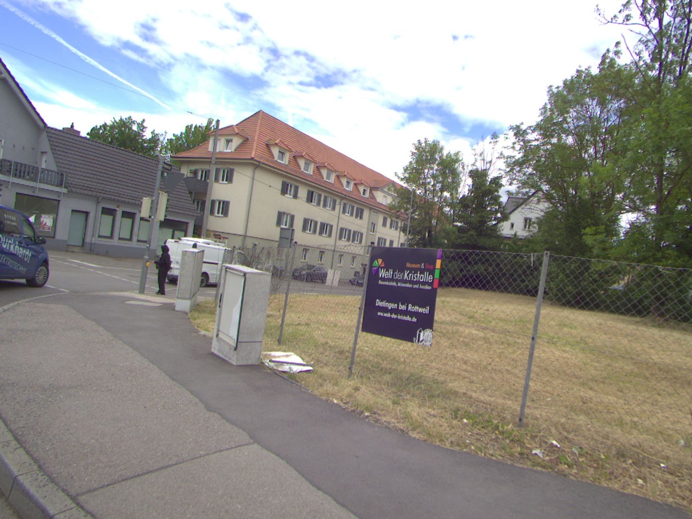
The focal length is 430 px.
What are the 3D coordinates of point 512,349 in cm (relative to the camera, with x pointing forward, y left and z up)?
(752, -302, -157)

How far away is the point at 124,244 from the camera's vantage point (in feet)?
96.4

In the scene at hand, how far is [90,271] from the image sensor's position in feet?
62.8

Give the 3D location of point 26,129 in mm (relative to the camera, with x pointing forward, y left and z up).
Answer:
(27932, 19592, 7669)

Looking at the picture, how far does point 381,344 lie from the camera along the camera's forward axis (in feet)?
23.3

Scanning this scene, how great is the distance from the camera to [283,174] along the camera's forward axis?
133ft

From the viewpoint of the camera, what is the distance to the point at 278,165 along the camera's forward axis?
3995 centimetres

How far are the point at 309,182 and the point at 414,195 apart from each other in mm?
14786

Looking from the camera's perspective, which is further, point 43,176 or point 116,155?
point 116,155

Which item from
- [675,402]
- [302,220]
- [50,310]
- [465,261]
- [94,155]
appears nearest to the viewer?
[675,402]

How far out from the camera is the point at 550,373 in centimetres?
605

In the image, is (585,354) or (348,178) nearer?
(585,354)

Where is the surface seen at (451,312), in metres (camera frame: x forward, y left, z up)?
(11.83, -2.99, -1.44)

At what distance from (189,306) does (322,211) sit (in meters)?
37.2

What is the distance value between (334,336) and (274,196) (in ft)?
112

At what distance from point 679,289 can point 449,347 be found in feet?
43.6

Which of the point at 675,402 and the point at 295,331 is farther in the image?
the point at 295,331

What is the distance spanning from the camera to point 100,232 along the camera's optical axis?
28.2 meters

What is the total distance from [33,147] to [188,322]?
2735 centimetres

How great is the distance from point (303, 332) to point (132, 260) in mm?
25419

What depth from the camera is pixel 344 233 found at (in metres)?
50.7

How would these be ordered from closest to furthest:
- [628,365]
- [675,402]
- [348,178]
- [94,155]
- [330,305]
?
[675,402]
[628,365]
[330,305]
[94,155]
[348,178]

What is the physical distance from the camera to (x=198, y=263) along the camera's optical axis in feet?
34.0
